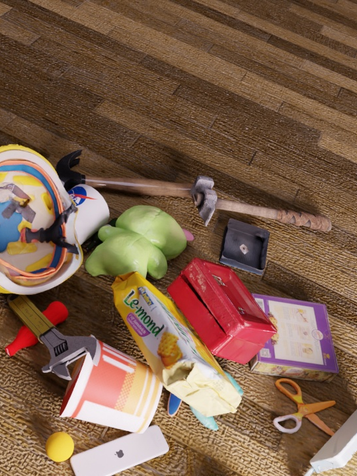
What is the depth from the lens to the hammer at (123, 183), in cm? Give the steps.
Opposite edges: (59, 175), (191, 185)
Actual size across the line of sight ~ 27.4 cm
Size in the image = sqrt((191 - 59)**2 + (185 - 175)**2) = 132 px
Focal length ~ 610 px
Distance = focal length * actual size / size in the image = 610 * 27.4 / 132 = 126.6 cm
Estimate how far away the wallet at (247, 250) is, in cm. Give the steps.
Opposite edges: (222, 241), (266, 254)
Actual size across the line of sight ~ 9.1 cm
Size in the image = sqrt((266 - 222)**2 + (254 - 241)**2) = 46 px
Distance = focal length * actual size / size in the image = 610 * 9.1 / 46 = 120.7 cm
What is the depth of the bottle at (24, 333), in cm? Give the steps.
Opposite edges: (6, 353), (65, 306)
Actual size across the line of sight ~ 12.3 cm
Size in the image = sqrt((65 - 6)**2 + (353 - 306)**2) = 75 px
Distance = focal length * actual size / size in the image = 610 * 12.3 / 75 = 100.0 cm
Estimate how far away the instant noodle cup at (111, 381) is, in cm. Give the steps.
Opposite edges: (72, 374), (158, 404)
Actual size across the line of sight ~ 13.6 cm
Size in the image = sqrt((158 - 72)**2 + (404 - 374)**2) = 91 px
Distance = focal length * actual size / size in the image = 610 * 13.6 / 91 = 91.2 cm
